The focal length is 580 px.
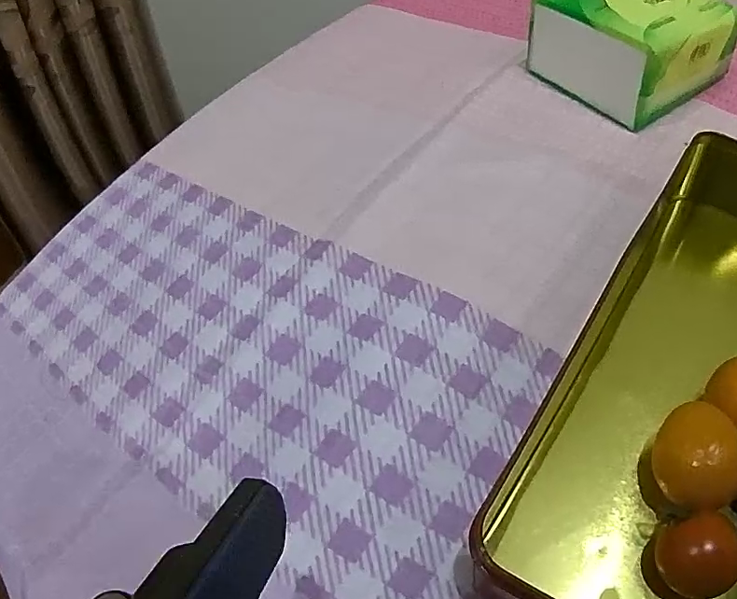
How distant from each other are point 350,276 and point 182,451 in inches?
4.35

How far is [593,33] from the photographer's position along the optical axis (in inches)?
11.95

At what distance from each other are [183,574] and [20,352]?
0.855 feet

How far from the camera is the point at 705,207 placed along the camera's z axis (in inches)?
10.52

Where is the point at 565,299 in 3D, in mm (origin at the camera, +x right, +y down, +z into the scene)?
(88, 0, 246)

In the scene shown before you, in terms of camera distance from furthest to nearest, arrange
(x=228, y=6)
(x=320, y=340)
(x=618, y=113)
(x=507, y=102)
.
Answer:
1. (x=228, y=6)
2. (x=507, y=102)
3. (x=618, y=113)
4. (x=320, y=340)

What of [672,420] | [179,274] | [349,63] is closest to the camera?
[672,420]

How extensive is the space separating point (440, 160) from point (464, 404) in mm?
154

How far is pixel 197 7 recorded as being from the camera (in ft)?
2.85

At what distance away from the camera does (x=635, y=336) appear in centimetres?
22.8

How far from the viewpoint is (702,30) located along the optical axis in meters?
0.29

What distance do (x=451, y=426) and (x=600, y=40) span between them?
0.813ft

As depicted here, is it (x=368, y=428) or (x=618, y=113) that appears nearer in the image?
(x=368, y=428)

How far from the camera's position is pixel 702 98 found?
0.34 metres

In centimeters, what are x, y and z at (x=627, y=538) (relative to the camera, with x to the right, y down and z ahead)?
(8.9, 8.7, 17.8)

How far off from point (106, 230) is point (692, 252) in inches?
13.02

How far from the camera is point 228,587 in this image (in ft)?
0.29

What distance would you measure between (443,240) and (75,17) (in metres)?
0.92

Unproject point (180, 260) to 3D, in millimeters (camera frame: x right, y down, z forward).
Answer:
(-102, -21, 299)

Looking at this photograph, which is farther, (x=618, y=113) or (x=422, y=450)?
(x=618, y=113)

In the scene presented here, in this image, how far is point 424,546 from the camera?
7.53 inches

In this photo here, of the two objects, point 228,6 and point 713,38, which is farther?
point 228,6

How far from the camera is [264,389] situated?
0.24 meters
